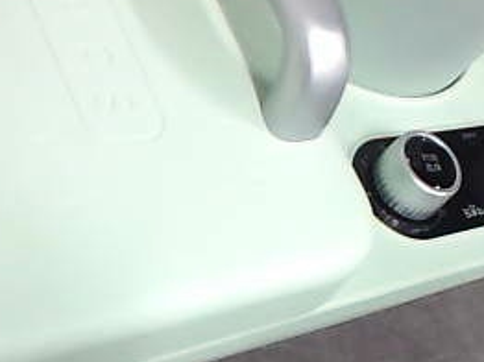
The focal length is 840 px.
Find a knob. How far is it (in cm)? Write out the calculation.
Location: (418, 168)
Edge pixels: (387, 146), (444, 203)
Span in pixels = sqrt((444 - 387)^2 + (203 - 146)^2) = 81 px
Real span ≈ 3.3 cm
Distance from the camera = focal length * real span / span in pixels = 840 * 3.3 / 81 = 34.2 cm
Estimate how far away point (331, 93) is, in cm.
27.4
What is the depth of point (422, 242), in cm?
34.6
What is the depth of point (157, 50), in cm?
28.1
